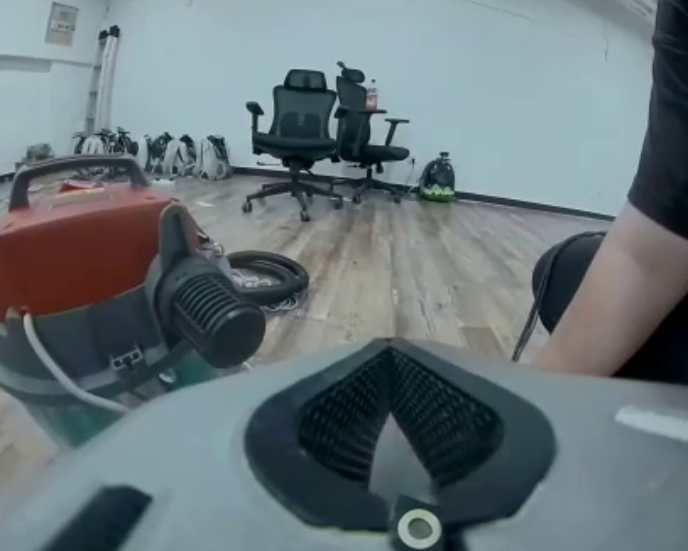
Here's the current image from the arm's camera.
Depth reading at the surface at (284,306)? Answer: 80 cm
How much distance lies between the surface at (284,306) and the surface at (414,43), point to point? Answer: 264 cm
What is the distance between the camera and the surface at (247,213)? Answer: 154 cm
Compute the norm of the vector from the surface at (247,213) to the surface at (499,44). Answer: 286 cm
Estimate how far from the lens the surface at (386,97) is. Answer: 208 cm
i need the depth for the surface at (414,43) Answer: 177 cm
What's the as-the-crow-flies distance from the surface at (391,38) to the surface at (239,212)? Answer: 218 cm
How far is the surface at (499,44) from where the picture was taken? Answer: 160 cm
